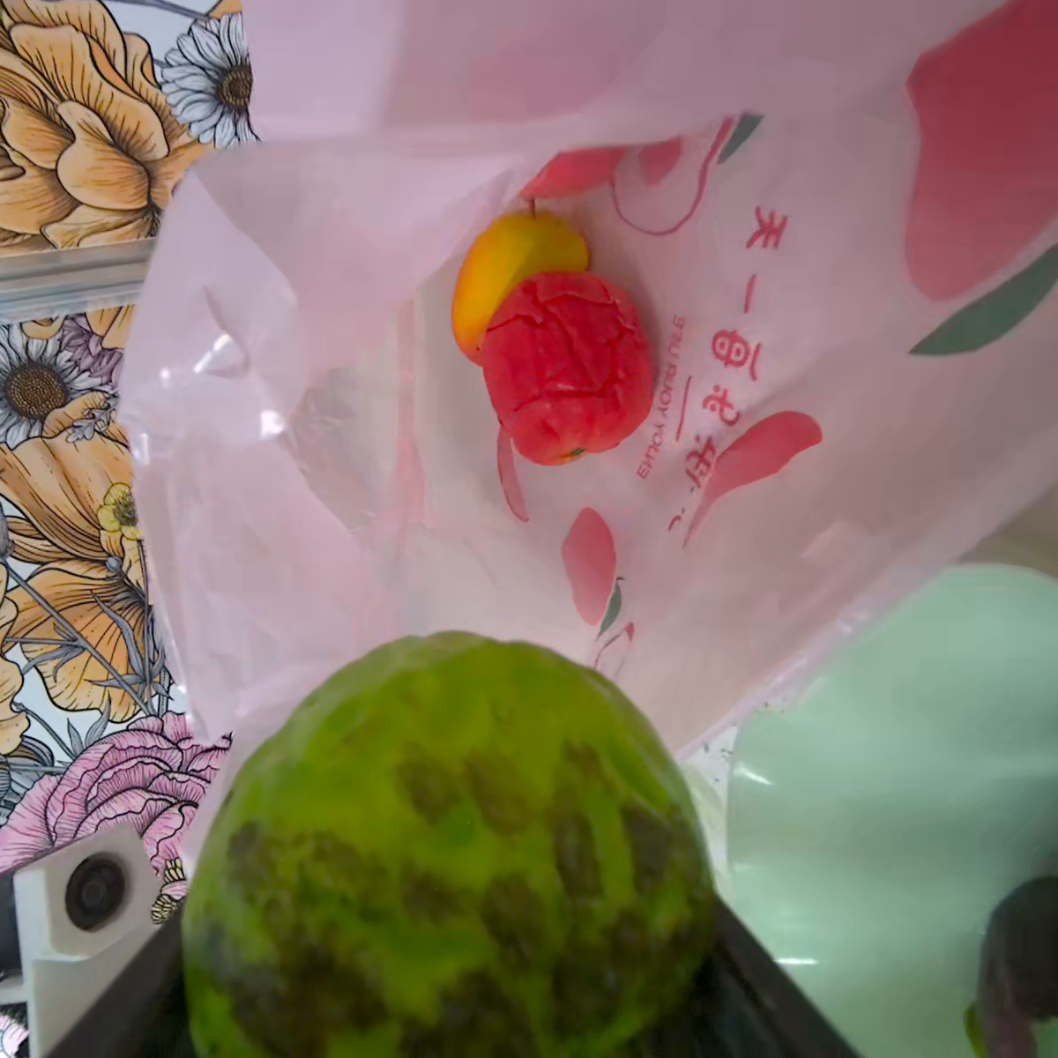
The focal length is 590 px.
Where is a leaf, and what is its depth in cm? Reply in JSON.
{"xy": [747, 119], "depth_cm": 18.2}
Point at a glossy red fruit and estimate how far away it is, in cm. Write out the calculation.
Position in the image: (565, 350)
Opposite edges: (488, 386), (647, 342)
Size in the image = √((647 - 488)² + (386 - 342)²) = 165 px
True size ≈ 6.5 cm
Depth = focal length × true size / size in the image = 590 × 6.5 / 165 = 23.2 cm
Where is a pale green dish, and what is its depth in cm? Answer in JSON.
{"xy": [918, 791], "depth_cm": 16.6}
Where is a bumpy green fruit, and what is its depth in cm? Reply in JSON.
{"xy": [453, 879], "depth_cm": 6.3}
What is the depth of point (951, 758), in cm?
15.9
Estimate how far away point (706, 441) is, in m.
0.234
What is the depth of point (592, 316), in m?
0.229
